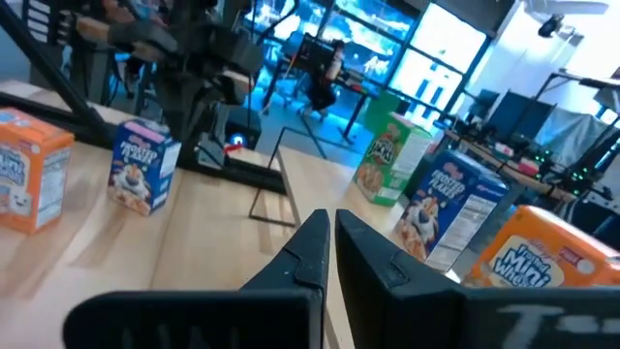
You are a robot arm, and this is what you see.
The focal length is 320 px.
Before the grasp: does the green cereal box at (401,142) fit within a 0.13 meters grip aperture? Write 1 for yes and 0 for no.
1
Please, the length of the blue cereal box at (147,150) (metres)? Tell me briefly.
It's about 0.132 meters long.
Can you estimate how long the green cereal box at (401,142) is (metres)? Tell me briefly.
Around 0.123 meters, longest side.
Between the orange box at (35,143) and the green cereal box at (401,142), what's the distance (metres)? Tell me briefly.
~0.421 meters
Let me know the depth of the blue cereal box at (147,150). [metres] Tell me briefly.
About 0.424 meters from the camera.
